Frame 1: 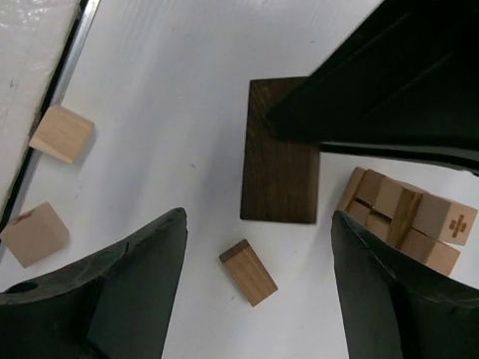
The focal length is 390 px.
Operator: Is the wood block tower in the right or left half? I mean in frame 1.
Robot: right
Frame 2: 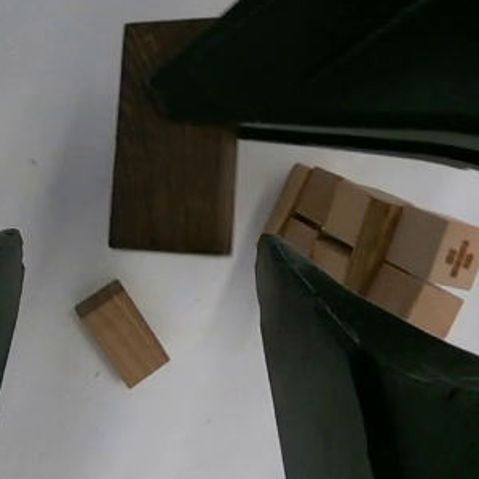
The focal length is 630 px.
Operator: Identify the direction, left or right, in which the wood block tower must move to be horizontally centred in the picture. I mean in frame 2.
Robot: left
